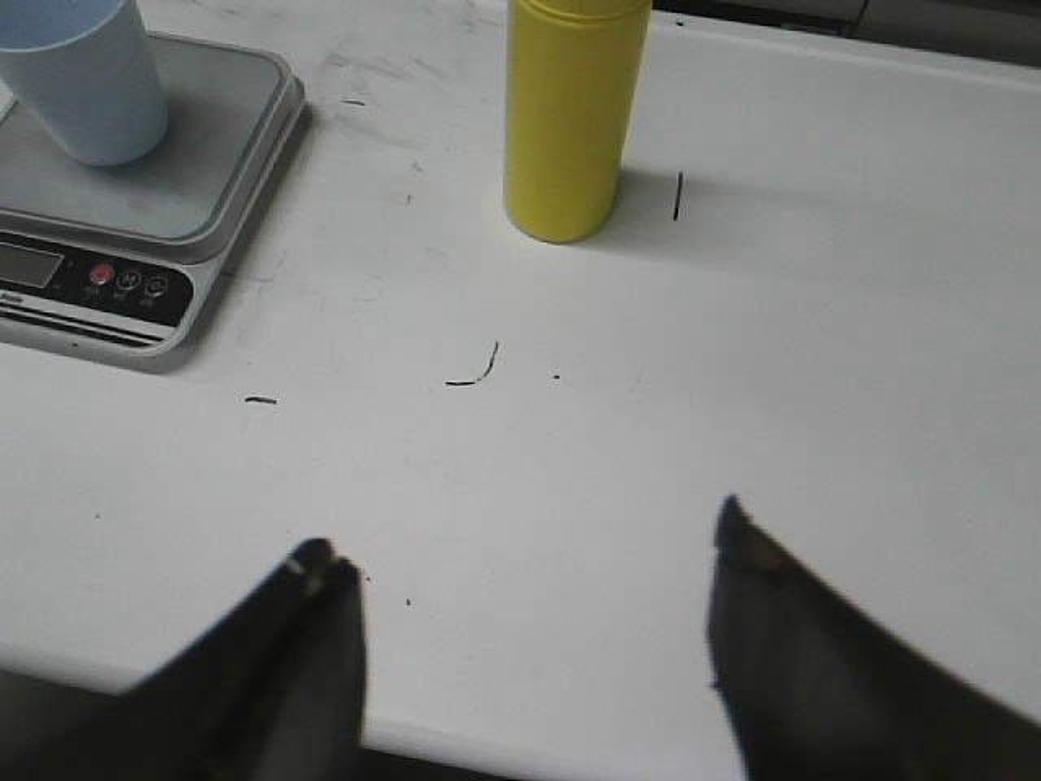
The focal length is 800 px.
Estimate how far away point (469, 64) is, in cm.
53.2
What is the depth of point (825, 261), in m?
0.460
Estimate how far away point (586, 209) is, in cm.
42.5
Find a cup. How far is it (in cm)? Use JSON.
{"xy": [77, 64], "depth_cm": 35.6}
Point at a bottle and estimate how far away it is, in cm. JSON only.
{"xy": [576, 49], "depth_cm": 32.4}
